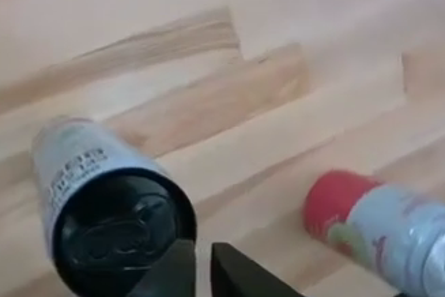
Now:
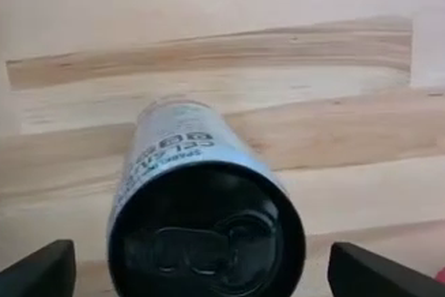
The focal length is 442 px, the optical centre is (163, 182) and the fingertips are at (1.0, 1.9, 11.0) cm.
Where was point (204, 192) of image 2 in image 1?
[111, 195]
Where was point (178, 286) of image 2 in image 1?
[112, 268]
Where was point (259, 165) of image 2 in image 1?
[145, 159]
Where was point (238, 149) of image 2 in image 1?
[126, 152]
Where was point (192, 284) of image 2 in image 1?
[121, 262]
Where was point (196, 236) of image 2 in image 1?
[115, 228]
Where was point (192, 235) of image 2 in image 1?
[111, 228]
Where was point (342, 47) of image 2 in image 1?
[181, 41]
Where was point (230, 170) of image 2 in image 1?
[124, 173]
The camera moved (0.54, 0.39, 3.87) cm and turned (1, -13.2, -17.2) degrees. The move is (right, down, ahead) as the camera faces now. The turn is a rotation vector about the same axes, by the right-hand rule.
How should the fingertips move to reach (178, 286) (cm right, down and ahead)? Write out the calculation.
In image 1: (112, 268)
Lens distortion: small
Without the rotation = (112, 268) rotated by (-1, 13.2, 17.2) degrees = (188, 272)
Disparity in y = 272 - 286 = -14 px
Pixels from centre = 272 - 182 = 90 px
Depth = (focal length * move down - pixels from centre * move ahead) / disparity = (442 * 0.39 - 90 * 3.87) / (-14) = (172.38 - 348.3) / (-14) = -175.92 / (-14) = 12.6 cm
Right of the camera = (x - centre x) * depth / focal length = (178 - 163) * 12.6 / 442 = 0.4 cm
Down from the camera = (y - centre y) * depth / focal length = (286 - 182) * 12.6 / 442 = 3.0 cm
Offset = (right, down, depth) - fingertips = (0.4, 3.0, 12.6) - (1.0, 1.9, 11.0) = (-0.6, 1.1, 1.6) cm
Between the fingers? maybe
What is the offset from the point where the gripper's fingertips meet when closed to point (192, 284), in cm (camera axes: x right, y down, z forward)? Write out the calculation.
In image 1: (121, 262)
Lens distortion: small, but the point shifts too little to triangulate reliably
Depth by eye: about 12.2 cm
Right of the camera = (x - centre x) * depth / focal length = (192 - 163) * 12.2 / 442 = 0.8 cm
Down from the camera = (y - centre y) * depth / focal length = (284 - 182) * 12.2 / 442 = 2.8 cm
Offset = (right, down, depth) - fingertips = (0.8, 2.8, 12.2) - (1.0, 1.9, 11.0) = (-0.2, 0.9, 1.2) cm
Between the fingers? maybe
